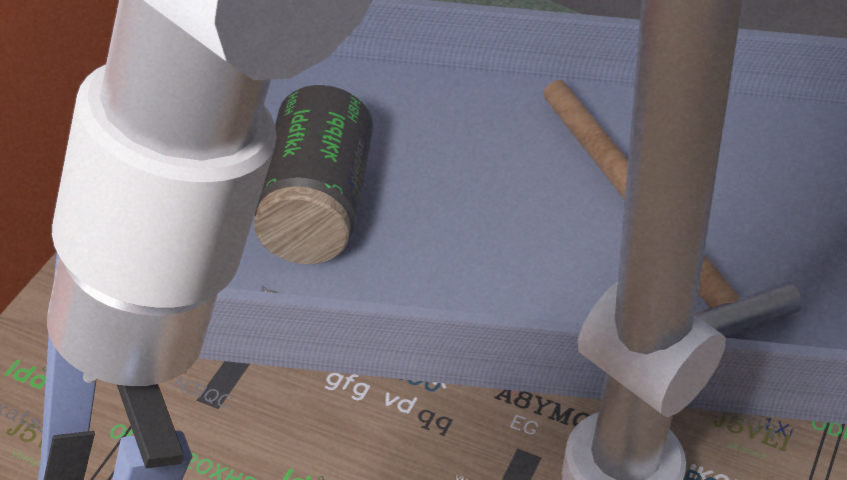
Input: Tell me how far into the scene the jar at (314, 175) sits, measured from the camera. Report lengths in m.
Output: 1.20 meters
Input: Tell me how far into the scene the spot at pixel (45, 289) sits, measured from the camera. Report lengths in m.
Output: 1.22 meters
Input: Tell me how far into the scene the spot at pixel (318, 454) sits, measured from the camera. Report lengths in m.
Output: 1.11 meters
